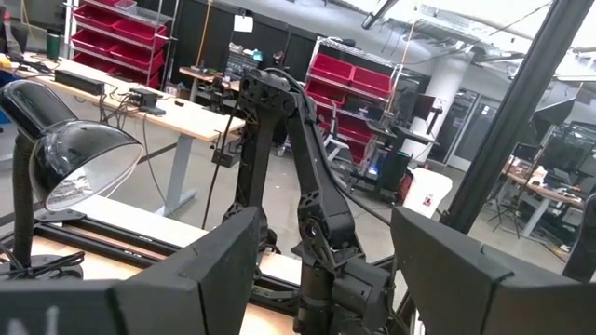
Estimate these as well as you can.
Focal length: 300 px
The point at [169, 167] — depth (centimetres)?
289.4 cm

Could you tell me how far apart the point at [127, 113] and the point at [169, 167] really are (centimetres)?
126.3 cm

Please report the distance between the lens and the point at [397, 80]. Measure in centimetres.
406.7 cm

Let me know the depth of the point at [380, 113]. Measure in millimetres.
3958 mm

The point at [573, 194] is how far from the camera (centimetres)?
420.8 cm

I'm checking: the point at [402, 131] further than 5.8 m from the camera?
No

